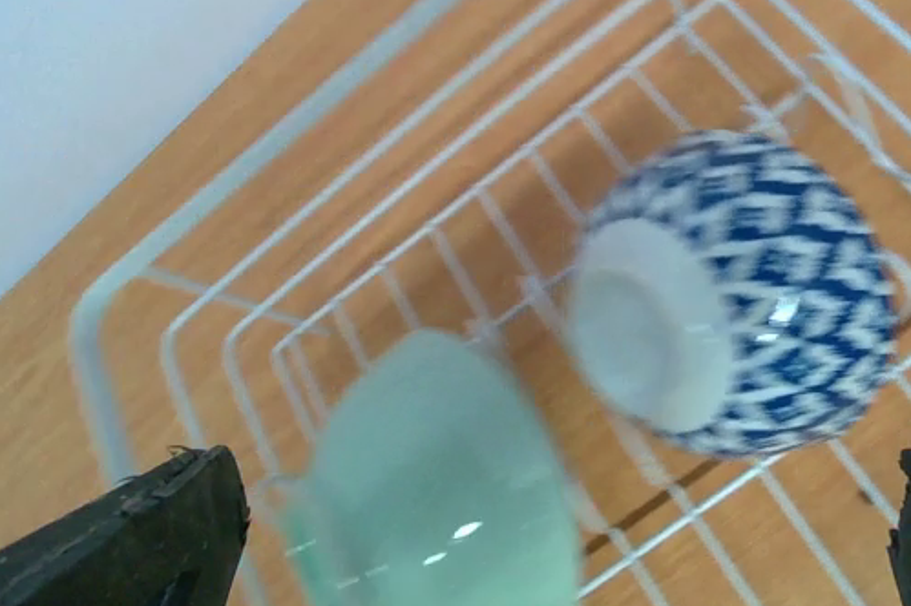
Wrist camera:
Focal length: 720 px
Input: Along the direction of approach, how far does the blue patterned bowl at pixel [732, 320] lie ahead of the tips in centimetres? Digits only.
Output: 10.0
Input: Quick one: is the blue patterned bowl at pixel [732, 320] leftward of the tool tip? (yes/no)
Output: no
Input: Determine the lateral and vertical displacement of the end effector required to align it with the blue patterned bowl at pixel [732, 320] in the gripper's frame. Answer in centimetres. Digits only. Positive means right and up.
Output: 4.7, -3.6
